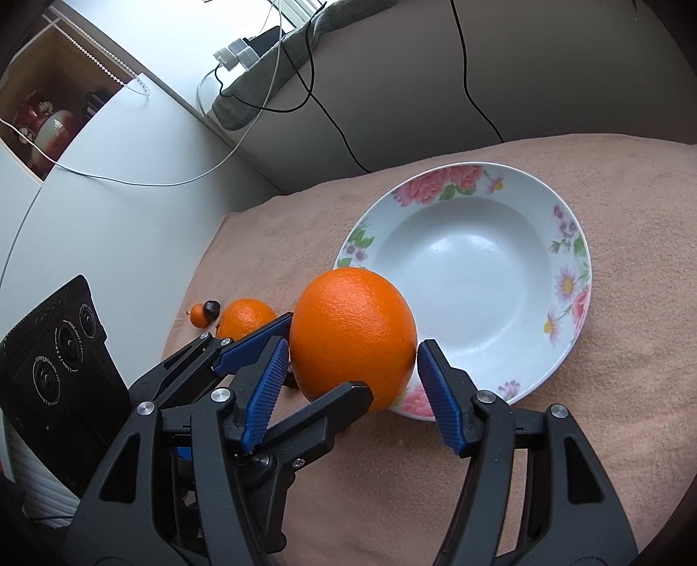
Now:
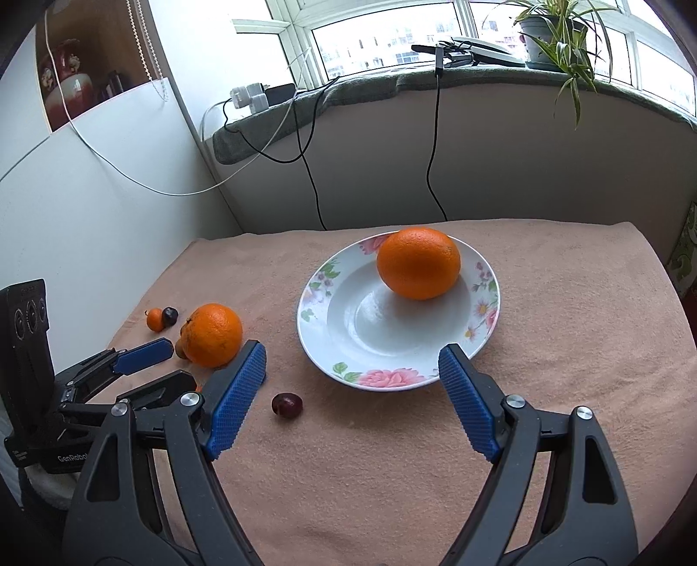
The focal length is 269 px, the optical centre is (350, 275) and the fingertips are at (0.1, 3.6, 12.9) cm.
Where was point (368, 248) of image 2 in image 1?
[405, 197]
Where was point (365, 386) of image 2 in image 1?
[410, 412]
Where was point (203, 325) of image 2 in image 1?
[229, 331]
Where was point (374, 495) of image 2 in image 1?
[422, 521]
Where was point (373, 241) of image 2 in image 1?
[409, 187]
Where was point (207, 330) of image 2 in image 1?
[233, 335]
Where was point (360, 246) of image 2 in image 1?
[395, 197]
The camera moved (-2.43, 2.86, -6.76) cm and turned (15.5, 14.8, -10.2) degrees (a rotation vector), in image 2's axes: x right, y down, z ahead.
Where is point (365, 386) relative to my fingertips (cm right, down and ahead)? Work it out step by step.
In image 1: (410, 412)
Lens distortion: significant, but it mostly cancels in the depth
Without the rotation = (410, 412) rotated by (-15.5, -14.8, 10.2) degrees = (307, 522)
Shift in y = 522 - 386 = 136 px
Pixels from centre = 522 - 275 = 247 px
Depth = (focal length * move down - pixels from centre * move ahead) / shift = (269 * 2.86 - 247 * (-6.76)) / 136 = (769.34 - (-1669.72)) / 136 = 2439.06 / 136 = 17.9 cm
Right of the camera: about 1.1 cm
Down from the camera: about 7.9 cm
Offset = (right, down, depth) - fingertips = (1.1, 7.9, 17.9) - (0.1, 3.6, 12.9) = (1.0, 4.3, 5.0) cm
Is that point where the fingertips would close? no
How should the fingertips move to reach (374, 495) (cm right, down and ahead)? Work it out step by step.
In image 1: (422, 521)
Lens distortion: too large to triangulate
Depth by eye: about 13.2 cm
Right of the camera: about 1.6 cm
Down from the camera: about 14.5 cm
Offset = (right, down, depth) - fingertips = (1.6, 14.5, 13.2) - (0.1, 3.6, 12.9) = (1.5, 10.9, 0.3) cm
Is that point where the fingertips would close? no
